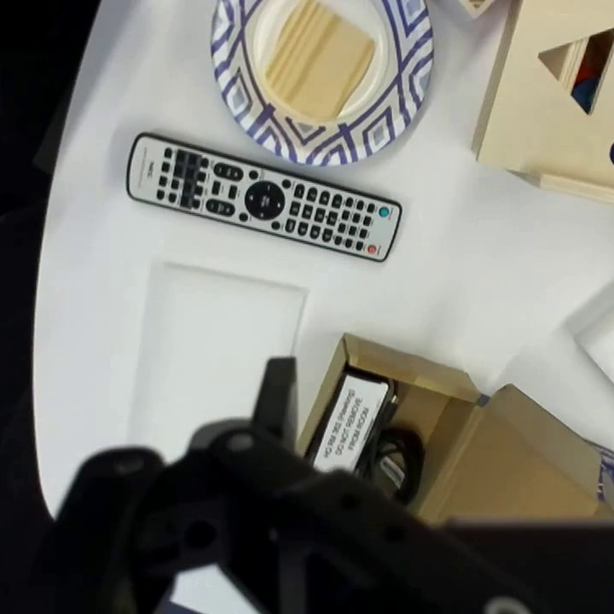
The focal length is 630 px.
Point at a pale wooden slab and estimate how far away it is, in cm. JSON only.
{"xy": [318, 65], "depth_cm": 44.9}
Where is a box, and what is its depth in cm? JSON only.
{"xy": [529, 118], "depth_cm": 35.8}
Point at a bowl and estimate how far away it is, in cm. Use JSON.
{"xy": [363, 137], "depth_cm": 45.1}
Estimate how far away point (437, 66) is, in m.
0.47
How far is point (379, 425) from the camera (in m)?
0.53
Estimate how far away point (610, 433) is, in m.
0.61
